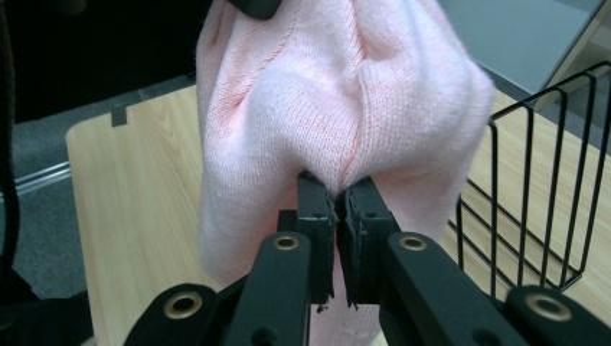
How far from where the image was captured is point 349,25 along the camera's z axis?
0.301ft

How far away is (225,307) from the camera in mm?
60

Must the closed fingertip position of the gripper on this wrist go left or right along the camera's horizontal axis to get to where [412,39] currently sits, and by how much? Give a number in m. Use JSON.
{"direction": "right", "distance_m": 0.023}

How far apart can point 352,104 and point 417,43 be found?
1.02 inches

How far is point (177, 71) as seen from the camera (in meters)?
1.446

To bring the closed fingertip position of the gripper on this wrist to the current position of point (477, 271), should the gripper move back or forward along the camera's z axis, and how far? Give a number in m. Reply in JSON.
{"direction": "forward", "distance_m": 0.190}

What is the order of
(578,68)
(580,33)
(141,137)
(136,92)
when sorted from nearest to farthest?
(141,137), (580,33), (578,68), (136,92)

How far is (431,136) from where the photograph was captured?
0.097 metres

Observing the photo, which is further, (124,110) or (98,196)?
(124,110)

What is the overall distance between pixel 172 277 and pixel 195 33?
4.458ft

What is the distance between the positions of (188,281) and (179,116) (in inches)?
10.06

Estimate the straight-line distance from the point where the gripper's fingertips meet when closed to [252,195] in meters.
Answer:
0.029

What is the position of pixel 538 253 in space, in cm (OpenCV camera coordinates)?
(23.5, 8.1, 31.3)

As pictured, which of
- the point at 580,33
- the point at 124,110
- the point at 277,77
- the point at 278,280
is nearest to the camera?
the point at 278,280

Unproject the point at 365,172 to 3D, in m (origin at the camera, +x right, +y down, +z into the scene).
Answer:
(0.019, 0.000, 0.096)

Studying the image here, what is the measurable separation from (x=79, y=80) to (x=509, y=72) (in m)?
1.765

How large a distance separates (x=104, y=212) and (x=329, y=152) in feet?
1.164

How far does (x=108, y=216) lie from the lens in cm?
35.0

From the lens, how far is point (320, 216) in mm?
80

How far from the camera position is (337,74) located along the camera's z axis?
0.096 m

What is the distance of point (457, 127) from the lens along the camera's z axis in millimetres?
99

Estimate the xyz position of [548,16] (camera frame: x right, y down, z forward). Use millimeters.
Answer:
(895, -575, 1144)

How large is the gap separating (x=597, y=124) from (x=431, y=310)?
1.718 m

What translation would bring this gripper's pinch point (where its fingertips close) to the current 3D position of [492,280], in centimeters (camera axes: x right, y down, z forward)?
(14.9, 8.4, 15.0)

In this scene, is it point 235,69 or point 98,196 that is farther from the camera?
point 98,196

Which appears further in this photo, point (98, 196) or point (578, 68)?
point (578, 68)

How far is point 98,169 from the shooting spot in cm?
39.6
